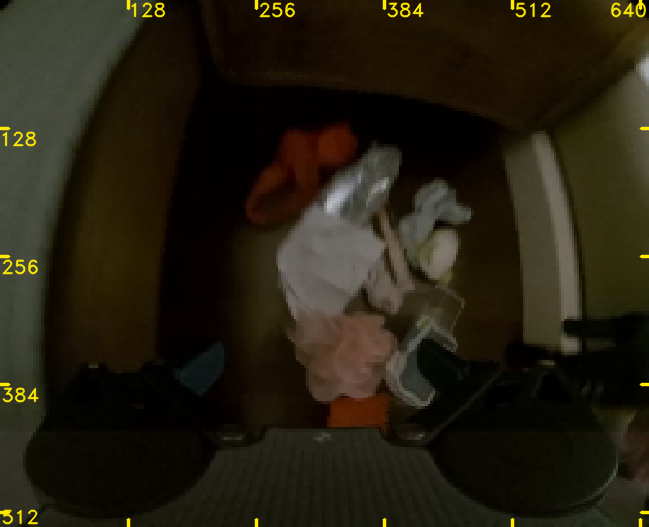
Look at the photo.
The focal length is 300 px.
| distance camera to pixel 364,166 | 33.8 cm |
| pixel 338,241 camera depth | 32.8 cm |
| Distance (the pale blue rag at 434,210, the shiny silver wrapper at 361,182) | 10.7 cm |
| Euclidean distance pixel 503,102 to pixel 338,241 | 32.1 cm |
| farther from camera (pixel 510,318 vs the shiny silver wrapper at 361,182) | pixel 510,318 |
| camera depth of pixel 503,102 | 32.2 cm |
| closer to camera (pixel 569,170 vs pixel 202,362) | pixel 202,362 |
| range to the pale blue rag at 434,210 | 36.5 cm |
